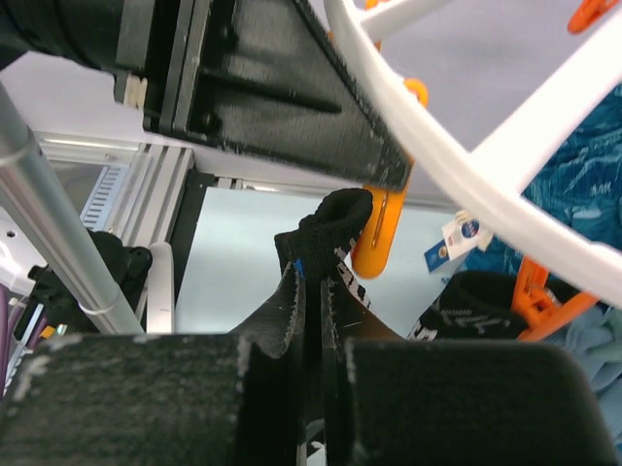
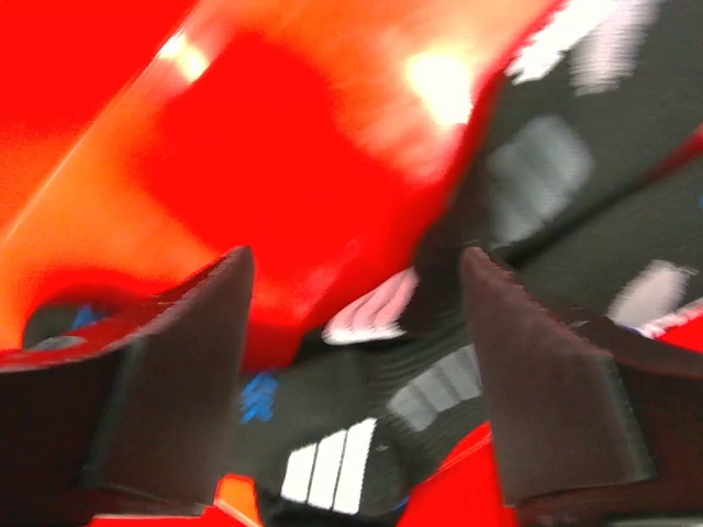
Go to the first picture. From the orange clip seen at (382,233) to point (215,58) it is 0.091 m.
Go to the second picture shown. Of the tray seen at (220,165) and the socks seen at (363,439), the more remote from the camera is the socks.
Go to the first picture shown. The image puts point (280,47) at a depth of 0.134 m.
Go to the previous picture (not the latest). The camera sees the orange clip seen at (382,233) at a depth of 0.150 m.
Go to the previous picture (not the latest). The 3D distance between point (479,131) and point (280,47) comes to 0.468 m.
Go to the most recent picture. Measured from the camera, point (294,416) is 0.202 m away.
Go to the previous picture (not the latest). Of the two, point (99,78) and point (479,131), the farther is point (479,131).
